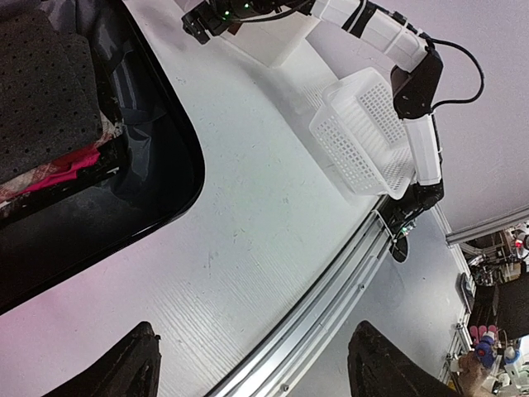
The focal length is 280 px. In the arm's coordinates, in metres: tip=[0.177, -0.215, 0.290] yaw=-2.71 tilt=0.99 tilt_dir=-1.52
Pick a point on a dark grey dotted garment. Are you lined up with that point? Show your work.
Dark grey dotted garment: at (50, 119)
Going straight down, the gripper lands at: (144, 319)
Gap right in the picture ≈ -0.146 m
Gap up in the picture ≈ 0.171 m
Picture right, in the arm's axes = (cos(yaw), sin(yaw)) = (cos(-2.71), sin(-2.71)) = (-0.908, -0.418)
Picture up, in the arm's axes = (-sin(yaw), cos(yaw)) = (0.418, -0.908)
Move = gap right × picture right + gap up × picture up = -0.146 × (-0.908, -0.418) + 0.171 × (0.418, -0.908) = (0.204, -0.094) m
New position = tip + move = (0.177, -0.215) + (0.204, -0.094) = (0.381, -0.309) m
Distance to move = √(0.204² + (-0.094)²) = 0.225 m
Lined up (within 0.02 m)? 0.225 ≥ 0.02, so no
